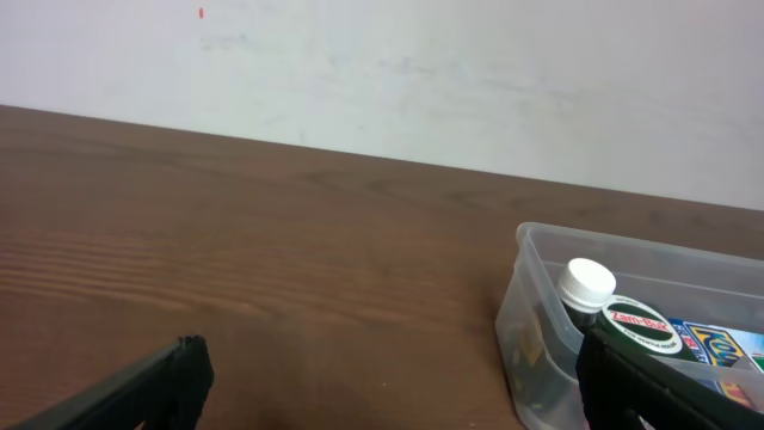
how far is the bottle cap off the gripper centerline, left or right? Approximately 12.2 cm to the right.
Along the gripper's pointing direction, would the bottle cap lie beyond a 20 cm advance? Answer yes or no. no
